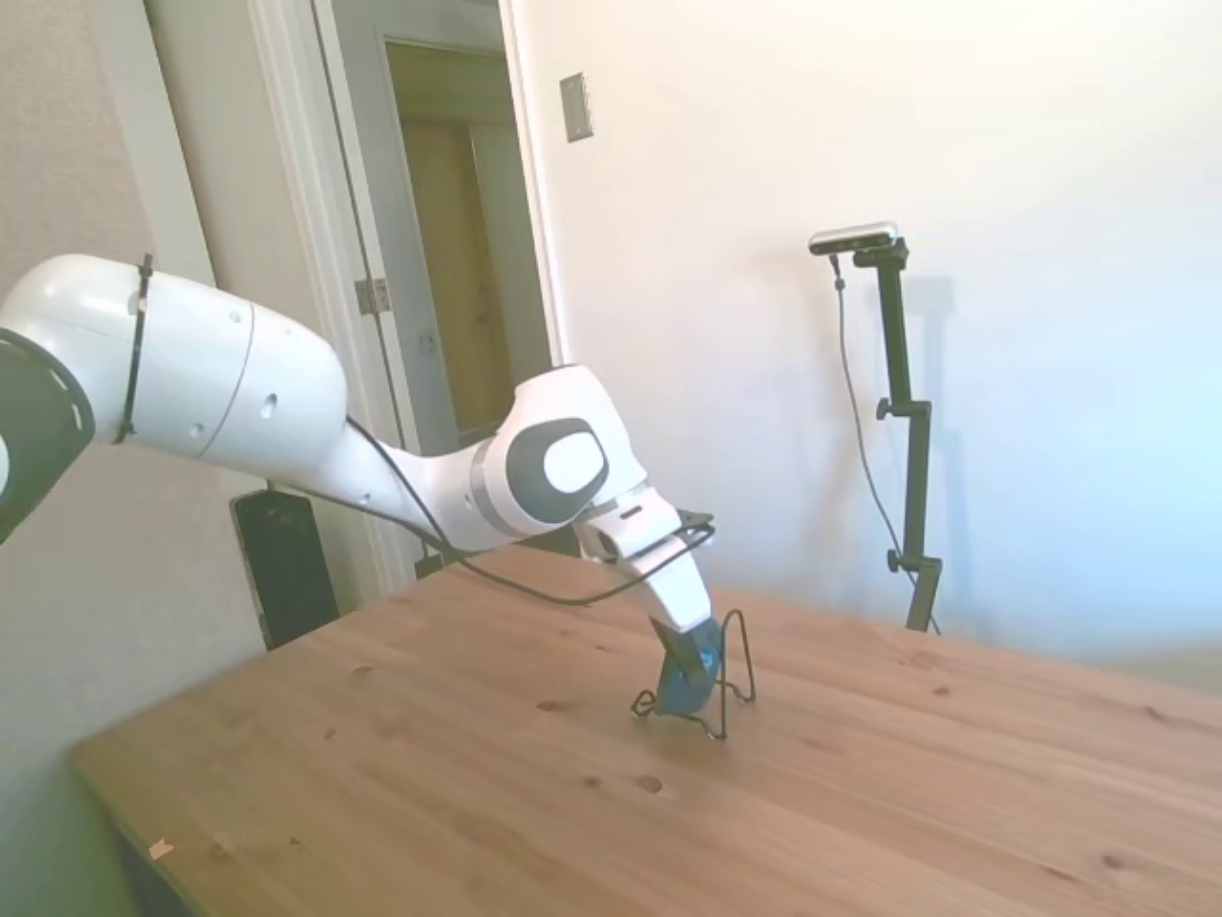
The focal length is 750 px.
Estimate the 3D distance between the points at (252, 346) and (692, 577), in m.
0.385
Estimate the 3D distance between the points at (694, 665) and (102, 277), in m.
0.573
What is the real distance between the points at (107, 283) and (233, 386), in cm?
8.3
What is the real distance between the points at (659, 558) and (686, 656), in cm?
14.1
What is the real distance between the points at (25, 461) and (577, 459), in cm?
37.4
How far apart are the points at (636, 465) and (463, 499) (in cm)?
16.9
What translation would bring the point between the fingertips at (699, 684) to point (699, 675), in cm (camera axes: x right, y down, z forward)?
-0.1, -1.3, -1.1
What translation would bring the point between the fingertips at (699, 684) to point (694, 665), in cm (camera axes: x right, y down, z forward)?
-0.7, -2.3, -1.5
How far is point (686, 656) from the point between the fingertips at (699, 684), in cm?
4.2
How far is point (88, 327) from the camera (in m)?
0.401
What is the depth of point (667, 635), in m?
0.724
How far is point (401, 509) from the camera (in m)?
0.650
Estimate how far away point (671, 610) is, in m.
0.639
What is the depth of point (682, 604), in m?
0.642
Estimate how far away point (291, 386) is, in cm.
46.6
